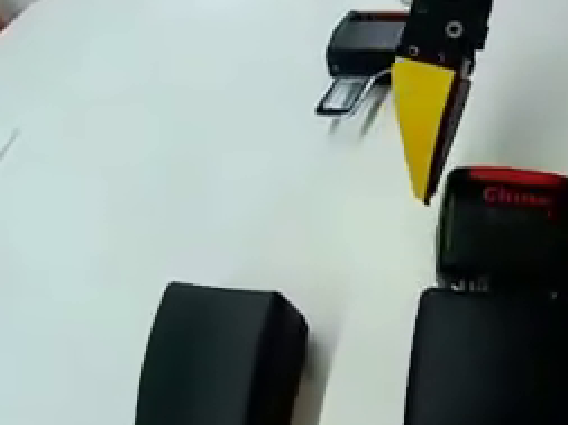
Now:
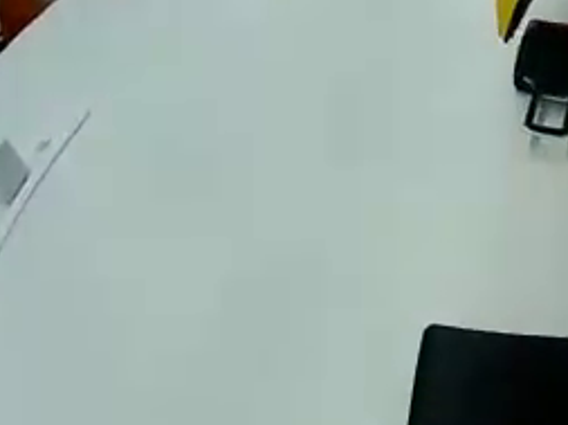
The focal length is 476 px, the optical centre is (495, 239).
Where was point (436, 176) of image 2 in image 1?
[242, 158]
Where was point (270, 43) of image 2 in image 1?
[155, 55]
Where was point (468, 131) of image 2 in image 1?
[279, 116]
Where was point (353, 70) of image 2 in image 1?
[208, 73]
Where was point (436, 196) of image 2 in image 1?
[237, 175]
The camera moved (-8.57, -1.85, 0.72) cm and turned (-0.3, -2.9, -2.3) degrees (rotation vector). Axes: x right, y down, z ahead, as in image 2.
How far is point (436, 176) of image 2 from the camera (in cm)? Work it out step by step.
Match in image 1: (242, 158)
Lens distortion: too large to triangulate
Depth by eye ≈ 20.6 cm
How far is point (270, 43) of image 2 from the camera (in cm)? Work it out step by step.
Match in image 1: (155, 55)
Lens distortion: too large to triangulate
Depth by eye ≈ 28.1 cm
